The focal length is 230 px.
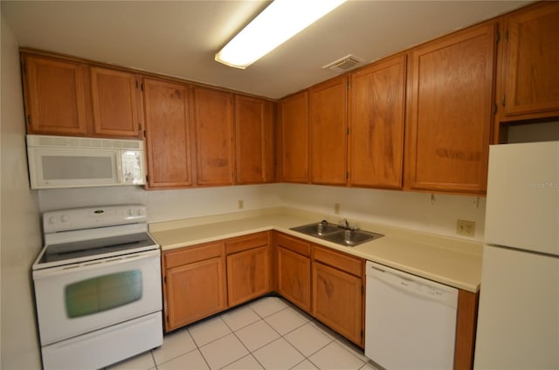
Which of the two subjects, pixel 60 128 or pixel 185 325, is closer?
pixel 60 128

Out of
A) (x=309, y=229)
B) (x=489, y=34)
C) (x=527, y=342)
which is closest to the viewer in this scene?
(x=527, y=342)

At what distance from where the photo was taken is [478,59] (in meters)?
1.38

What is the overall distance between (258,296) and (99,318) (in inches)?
55.7

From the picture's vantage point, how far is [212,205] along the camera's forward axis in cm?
278

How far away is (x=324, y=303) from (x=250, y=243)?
935 mm

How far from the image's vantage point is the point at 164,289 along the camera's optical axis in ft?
6.58

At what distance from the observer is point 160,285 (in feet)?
6.36

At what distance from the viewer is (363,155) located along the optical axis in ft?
6.59

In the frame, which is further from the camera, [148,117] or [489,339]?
[148,117]

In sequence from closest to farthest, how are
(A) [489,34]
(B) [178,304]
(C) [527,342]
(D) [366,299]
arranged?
1. (C) [527,342]
2. (A) [489,34]
3. (D) [366,299]
4. (B) [178,304]

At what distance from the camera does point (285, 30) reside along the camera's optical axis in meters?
1.36

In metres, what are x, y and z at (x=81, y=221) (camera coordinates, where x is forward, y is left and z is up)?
(1.93, 1.66, -0.30)

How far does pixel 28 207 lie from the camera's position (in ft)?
5.12

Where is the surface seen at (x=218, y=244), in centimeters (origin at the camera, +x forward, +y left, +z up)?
(227, 60, -59)

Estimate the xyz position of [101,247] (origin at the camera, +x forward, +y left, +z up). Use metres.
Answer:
(1.83, 1.41, -0.50)

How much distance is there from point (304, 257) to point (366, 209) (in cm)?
81

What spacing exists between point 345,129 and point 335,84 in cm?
45

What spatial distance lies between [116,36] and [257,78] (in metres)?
1.10

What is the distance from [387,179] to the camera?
186 centimetres

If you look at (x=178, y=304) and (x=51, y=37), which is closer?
(x=51, y=37)

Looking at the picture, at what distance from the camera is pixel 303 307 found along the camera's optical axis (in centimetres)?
231

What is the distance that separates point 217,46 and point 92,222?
1.77 metres
